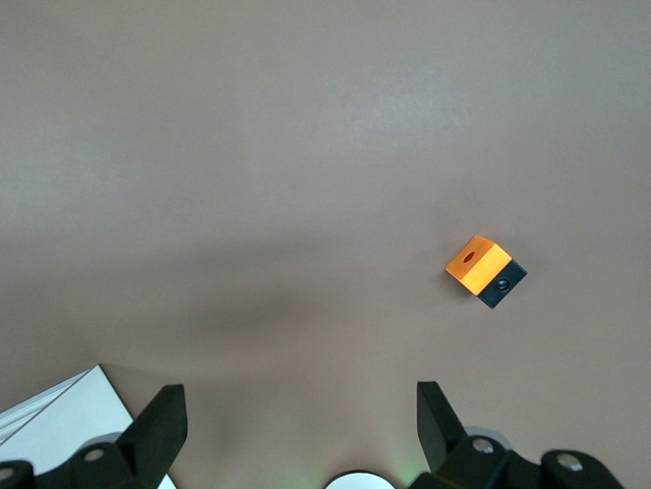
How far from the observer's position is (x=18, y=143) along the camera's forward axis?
0.58 m

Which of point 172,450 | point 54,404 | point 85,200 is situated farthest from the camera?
point 85,200

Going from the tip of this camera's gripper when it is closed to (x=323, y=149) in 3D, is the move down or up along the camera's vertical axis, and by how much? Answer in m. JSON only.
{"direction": "up", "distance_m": 0.202}

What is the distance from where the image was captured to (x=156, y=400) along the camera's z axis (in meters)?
0.13

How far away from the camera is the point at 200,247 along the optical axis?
609 millimetres

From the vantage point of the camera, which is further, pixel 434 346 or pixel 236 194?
pixel 434 346

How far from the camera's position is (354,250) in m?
0.61

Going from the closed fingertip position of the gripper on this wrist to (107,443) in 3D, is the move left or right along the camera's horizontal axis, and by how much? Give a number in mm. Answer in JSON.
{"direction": "left", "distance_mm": 50}

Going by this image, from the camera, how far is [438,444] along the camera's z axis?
121 mm

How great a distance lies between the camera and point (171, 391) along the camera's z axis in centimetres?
14.0

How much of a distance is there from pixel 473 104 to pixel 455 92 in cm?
3.2

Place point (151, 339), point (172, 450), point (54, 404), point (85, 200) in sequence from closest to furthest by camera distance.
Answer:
point (172, 450)
point (54, 404)
point (85, 200)
point (151, 339)

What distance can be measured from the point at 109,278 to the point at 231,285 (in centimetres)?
19.5

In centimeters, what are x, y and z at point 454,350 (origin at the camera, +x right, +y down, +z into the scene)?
(20.6, 17.1, 64.3)

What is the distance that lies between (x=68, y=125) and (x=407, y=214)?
518 mm

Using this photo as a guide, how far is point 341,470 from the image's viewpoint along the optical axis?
69.3cm

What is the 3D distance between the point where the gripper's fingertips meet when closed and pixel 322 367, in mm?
506

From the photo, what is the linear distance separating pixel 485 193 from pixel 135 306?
0.57m

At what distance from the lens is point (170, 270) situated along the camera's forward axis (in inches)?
24.29

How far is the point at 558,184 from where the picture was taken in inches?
23.09

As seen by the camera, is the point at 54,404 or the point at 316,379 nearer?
the point at 54,404

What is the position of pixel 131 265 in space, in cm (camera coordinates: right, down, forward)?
(-30.9, 3.0, 61.6)

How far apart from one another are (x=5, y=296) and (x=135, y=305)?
0.689 feet

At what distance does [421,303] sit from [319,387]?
0.724ft

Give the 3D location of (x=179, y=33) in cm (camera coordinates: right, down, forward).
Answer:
(-20.8, -29.8, 54.6)

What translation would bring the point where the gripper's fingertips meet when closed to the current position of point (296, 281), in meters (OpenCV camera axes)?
(-0.039, -0.004, 0.456)

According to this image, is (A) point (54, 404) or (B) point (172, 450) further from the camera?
(A) point (54, 404)
